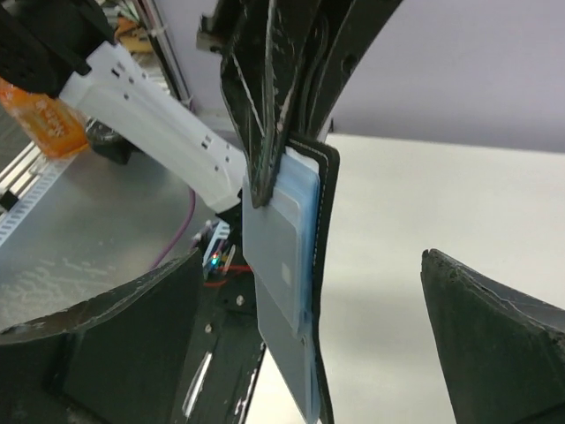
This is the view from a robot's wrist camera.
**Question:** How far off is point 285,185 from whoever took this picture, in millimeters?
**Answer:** It's 175 mm away.

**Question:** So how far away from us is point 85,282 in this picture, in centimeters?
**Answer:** I'd say 57.4 cm.

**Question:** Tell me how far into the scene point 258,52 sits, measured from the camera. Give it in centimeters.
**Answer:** Around 19.0 cm.

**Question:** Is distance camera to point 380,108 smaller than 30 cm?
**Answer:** nope

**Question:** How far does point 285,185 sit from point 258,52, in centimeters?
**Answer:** They're about 6.9 cm apart.

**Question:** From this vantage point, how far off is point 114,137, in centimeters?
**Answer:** It's roughly 67.9 cm from the lens.

